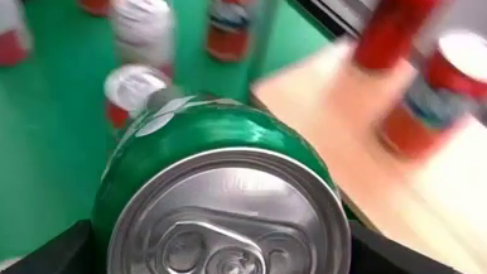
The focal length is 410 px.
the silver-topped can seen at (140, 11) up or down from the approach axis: up
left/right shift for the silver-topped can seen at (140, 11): left: 56 mm
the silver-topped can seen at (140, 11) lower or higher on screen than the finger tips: higher
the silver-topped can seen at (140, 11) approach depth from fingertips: 354 mm
